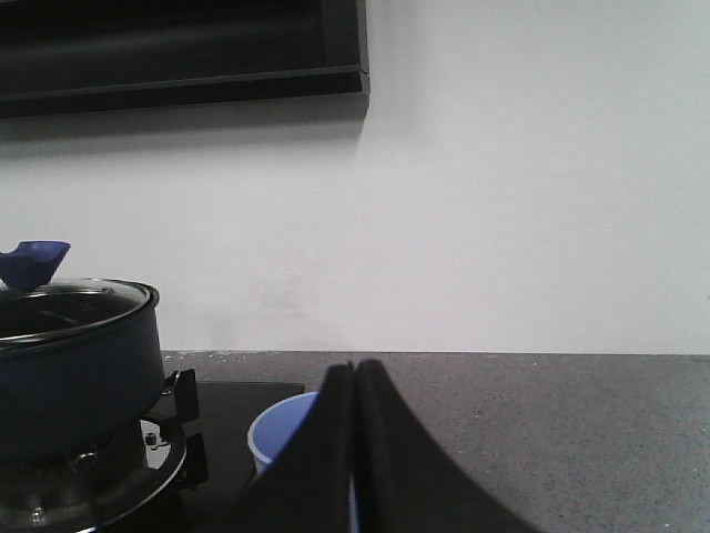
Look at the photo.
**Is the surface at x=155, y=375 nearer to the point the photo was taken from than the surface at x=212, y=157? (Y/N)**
Y.

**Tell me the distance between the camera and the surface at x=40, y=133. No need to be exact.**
26 inches.

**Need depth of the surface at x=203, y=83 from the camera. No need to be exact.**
22 inches.

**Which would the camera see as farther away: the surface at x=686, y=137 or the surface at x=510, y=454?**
The surface at x=686, y=137.

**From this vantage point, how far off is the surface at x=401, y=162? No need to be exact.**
24 inches.

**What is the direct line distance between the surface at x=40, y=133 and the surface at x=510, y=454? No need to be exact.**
25 inches.

